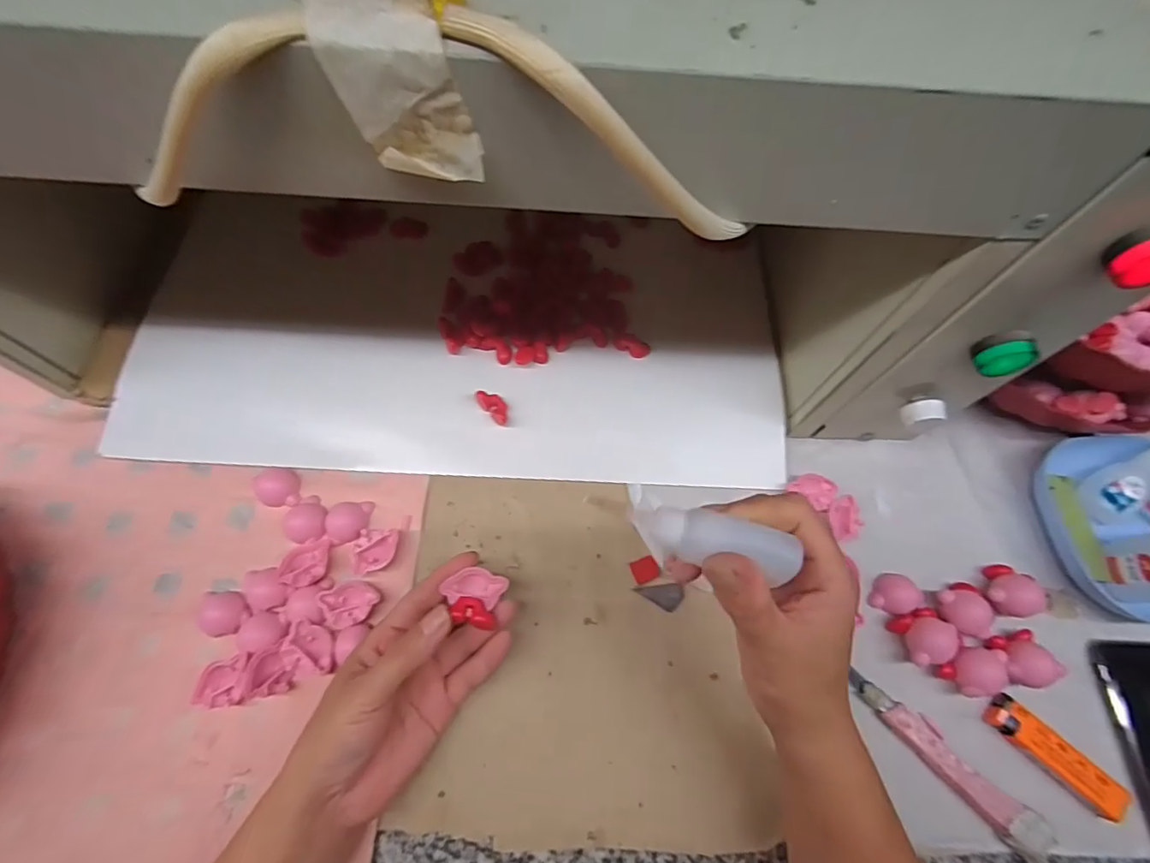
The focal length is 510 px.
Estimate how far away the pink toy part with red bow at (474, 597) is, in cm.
30.9
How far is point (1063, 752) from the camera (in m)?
0.324
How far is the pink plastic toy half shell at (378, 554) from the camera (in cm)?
35.7
